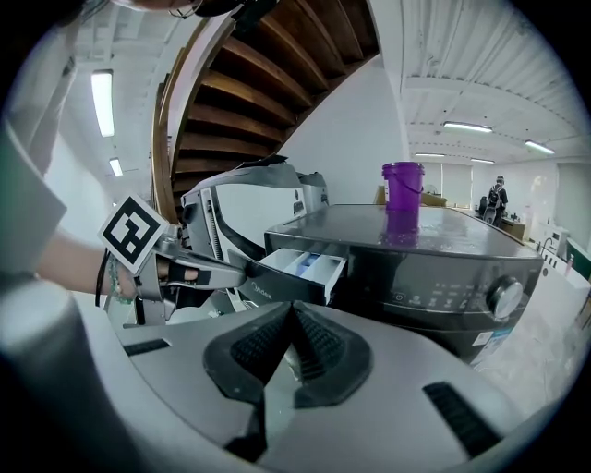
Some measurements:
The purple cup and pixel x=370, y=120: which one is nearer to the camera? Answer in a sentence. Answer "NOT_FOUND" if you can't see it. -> Of pixel x=370, y=120 and the purple cup, the one nearer the lens is the purple cup.
